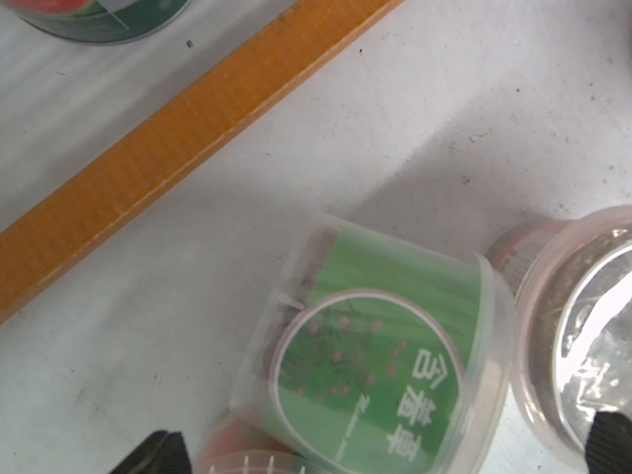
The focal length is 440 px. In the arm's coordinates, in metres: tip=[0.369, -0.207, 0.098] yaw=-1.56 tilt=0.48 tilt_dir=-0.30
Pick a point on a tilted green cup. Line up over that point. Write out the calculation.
Tilted green cup: pixel (365, 366)
Where the gripper would land: (346, 405)
Gap right in the picture ≈ 0.005 m
Gap up in the picture ≈ 0.009 m
Picture right, in the arm's axes = (cos(yaw), sin(yaw)) = (cos(-1.56), sin(-1.56)) = (0.011, -1.000)
Picture up, in the arm's axes = (-sin(yaw), cos(yaw)) = (1.000, 0.011)
Move = gap right · picture right + gap up · picture up = 0.005 · (0.011, -1.000) + 0.009 · (1.000, 0.011) = (0.009, -0.005) m
Goal = tip + move = (0.369, -0.207) + (0.009, -0.005) = (0.378, -0.212) m
Distance to move = √(0.009² + (-0.005)²) = 0.010 m
Lined up already (within 0.02 m)? 0.010 < 0.02, so yes
